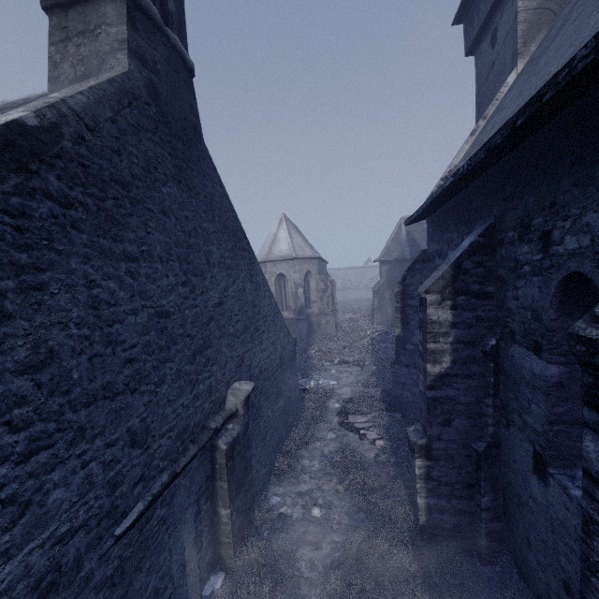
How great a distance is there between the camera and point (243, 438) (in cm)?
625

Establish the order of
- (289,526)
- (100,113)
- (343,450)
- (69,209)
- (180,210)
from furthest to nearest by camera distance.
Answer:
(343,450) → (289,526) → (180,210) → (100,113) → (69,209)

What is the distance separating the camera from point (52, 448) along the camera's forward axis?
2.56 metres

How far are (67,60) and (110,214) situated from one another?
2.82 meters

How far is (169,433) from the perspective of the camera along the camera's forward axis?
14.1ft

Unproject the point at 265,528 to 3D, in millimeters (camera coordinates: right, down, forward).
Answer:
(-720, 4820, 6309)

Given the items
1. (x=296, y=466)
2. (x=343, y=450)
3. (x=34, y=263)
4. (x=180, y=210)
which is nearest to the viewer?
(x=34, y=263)

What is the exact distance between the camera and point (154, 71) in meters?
4.48

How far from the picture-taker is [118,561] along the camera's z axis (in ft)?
10.6

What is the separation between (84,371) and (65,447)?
674mm

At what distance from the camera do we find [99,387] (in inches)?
122

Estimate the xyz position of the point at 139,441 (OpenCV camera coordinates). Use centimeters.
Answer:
(-194, 173, 365)

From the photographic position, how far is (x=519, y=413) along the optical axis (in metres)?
4.73

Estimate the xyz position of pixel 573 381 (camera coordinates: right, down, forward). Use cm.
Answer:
(359, 108, 393)

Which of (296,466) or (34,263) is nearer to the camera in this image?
(34,263)

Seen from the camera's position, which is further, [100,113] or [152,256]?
[152,256]

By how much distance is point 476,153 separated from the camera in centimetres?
443

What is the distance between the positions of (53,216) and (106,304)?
3.22 ft

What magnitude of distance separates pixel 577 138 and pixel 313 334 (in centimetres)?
2513

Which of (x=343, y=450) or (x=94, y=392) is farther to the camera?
(x=343, y=450)

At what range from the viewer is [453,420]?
5.57 metres

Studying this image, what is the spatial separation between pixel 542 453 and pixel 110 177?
6657 mm

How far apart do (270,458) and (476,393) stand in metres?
5.76
